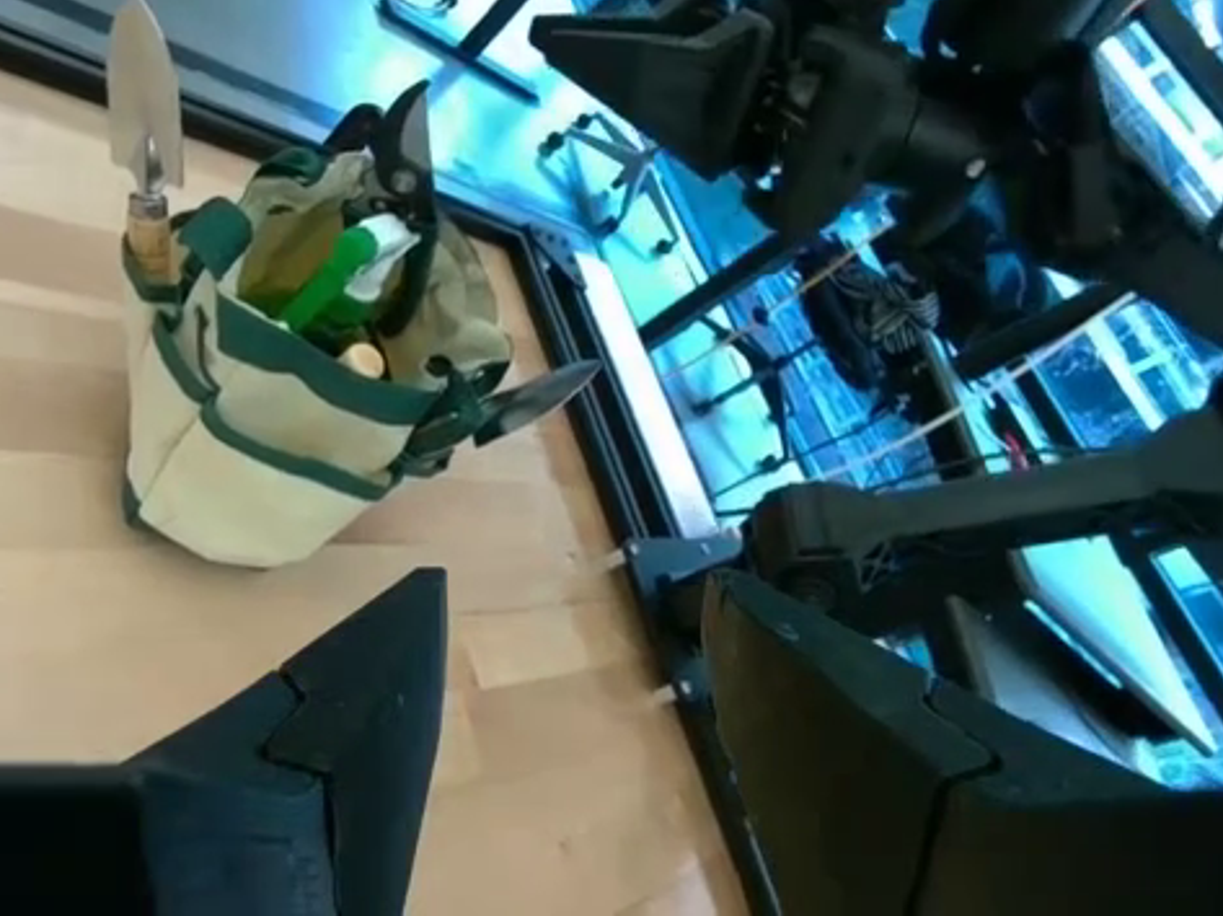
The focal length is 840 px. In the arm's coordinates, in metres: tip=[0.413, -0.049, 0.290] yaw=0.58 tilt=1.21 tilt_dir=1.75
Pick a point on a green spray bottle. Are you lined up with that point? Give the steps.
Green spray bottle: pixel (329, 270)
Spot straight below the gripper: left of the image
Gap right in the image ~ 0.033 m
Gap up in the image ~ 0.226 m
Image right, in the arm's axes = (cos(yaw), sin(yaw)) = (cos(0.58), sin(0.58)) = (0.836, 0.548)
Image up, in the arm's axes = (-sin(yaw), cos(yaw)) = (-0.548, 0.836)
Move = gap right * image right + gap up * image up = 0.033 * (0.836, 0.548) + 0.226 * (-0.548, 0.836) = (-0.096, 0.207) m
Goal = tip + move = (0.413, -0.049) + (-0.096, 0.207) = (0.317, 0.158) m
Length of the move = sqrt((-0.096)**2 + 0.207**2) = 0.228 m
Lined up (within 0.02 m)? 0.228 >= 0.02, so no
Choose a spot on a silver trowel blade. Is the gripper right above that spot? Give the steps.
Silver trowel blade: pixel (140, 102)
Spot straight below the gripper: left of the image
Gap right in the image ~ -0.058 m, ignoring height (the point only appears right of the landing spot because of the viewpoint)
Gap up in the image ~ 0.246 m
Image right, in the arm's axes = (cos(yaw), sin(yaw)) = (cos(0.58), sin(0.58)) = (0.836, 0.548)
Image up, in the arm's axes = (-sin(yaw), cos(yaw)) = (-0.548, 0.836)
Move = gap right * image right + gap up * image up = -0.058 * (0.836, 0.548) + 0.246 * (-0.548, 0.836) = (-0.183, 0.174) m
Goal = tip + move = (0.413, -0.049) + (-0.183, 0.174) = (0.230, 0.125) m
Length of the move = sqrt((-0.183)**2 + 0.174**2) = 0.253 m
Lined up (within 0.02 m)? 0.253 >= 0.02, so no
